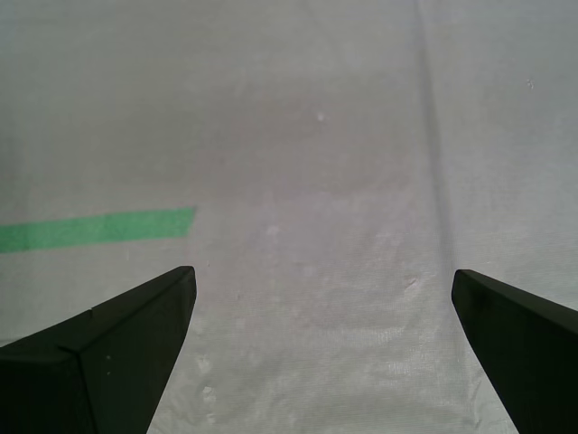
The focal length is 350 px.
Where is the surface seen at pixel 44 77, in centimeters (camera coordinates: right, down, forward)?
(-17.7, -10.0, 24.3)

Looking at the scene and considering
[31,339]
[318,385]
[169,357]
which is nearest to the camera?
[31,339]

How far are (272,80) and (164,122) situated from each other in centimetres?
7.9

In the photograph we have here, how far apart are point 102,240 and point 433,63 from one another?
25.4 centimetres

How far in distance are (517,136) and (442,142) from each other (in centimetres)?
5.0

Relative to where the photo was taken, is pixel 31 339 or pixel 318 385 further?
pixel 318 385

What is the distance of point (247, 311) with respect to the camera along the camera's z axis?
227 millimetres

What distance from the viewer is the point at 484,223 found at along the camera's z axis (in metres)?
0.226

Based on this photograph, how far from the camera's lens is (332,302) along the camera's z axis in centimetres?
22.6

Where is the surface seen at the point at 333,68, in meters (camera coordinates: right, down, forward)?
(0.026, -0.102, 0.236)

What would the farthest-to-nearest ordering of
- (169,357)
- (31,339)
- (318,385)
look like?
(318,385) > (169,357) > (31,339)

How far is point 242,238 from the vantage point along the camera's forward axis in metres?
0.231

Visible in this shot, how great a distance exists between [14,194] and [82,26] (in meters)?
0.127

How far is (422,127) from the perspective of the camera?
0.758 feet

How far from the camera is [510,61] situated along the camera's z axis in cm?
23.2

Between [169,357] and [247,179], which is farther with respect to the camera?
[247,179]

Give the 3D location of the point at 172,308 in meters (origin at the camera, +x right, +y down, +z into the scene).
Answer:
(-0.031, 0.023, 0.089)

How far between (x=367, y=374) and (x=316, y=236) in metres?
0.093

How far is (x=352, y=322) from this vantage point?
22.4cm

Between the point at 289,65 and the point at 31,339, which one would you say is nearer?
the point at 31,339

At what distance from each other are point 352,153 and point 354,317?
0.107 meters

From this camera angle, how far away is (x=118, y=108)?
24.0 cm

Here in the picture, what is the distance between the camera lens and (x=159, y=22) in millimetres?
242
